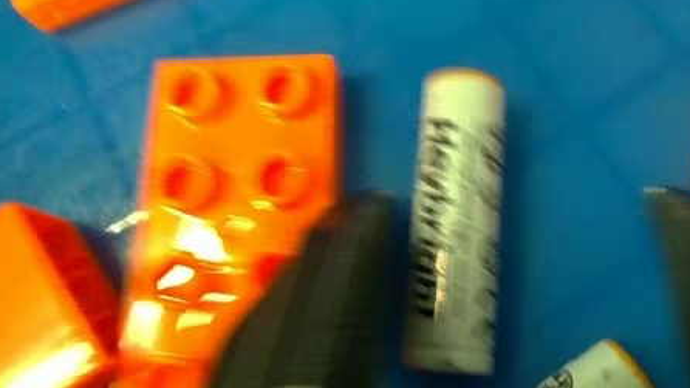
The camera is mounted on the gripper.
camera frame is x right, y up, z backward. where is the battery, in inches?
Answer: [0.2, -0.4, -3.9]
